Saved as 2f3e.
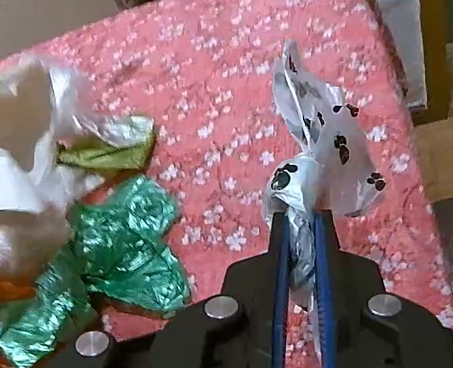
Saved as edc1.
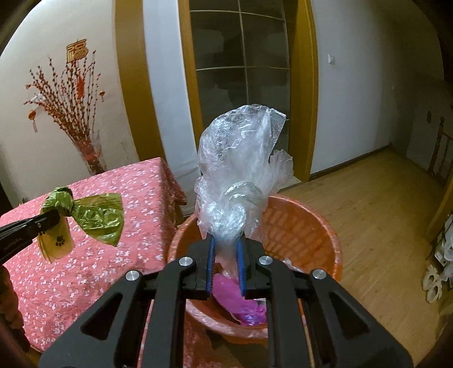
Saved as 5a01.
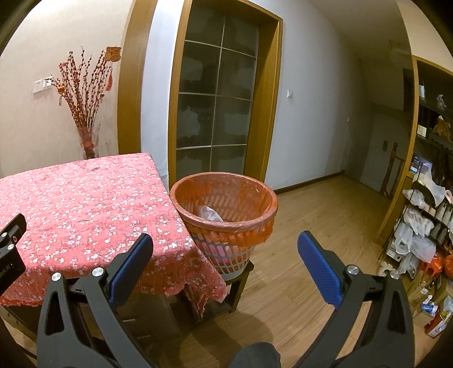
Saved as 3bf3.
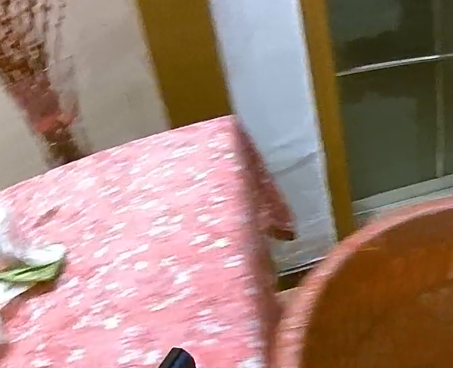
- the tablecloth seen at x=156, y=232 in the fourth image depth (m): 0.341
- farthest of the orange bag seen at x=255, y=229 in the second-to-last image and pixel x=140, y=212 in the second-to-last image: orange bag seen at x=255, y=229 in the second-to-last image
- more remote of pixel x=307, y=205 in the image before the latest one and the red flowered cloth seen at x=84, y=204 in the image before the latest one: pixel x=307, y=205 in the image before the latest one
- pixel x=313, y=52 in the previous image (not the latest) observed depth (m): 1.527
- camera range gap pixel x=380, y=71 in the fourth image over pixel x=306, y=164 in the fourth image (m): 0.182
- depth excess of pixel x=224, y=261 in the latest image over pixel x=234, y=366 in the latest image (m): 0.080
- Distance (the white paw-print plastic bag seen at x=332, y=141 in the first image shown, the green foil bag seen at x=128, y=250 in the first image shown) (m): 0.134
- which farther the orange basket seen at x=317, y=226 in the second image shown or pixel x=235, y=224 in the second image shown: orange basket seen at x=317, y=226 in the second image shown
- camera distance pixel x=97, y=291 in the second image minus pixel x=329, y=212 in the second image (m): -1.077
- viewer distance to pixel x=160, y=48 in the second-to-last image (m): 0.834
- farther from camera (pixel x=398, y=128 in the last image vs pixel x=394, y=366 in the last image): pixel x=398, y=128 in the last image
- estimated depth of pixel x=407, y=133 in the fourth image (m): 1.380
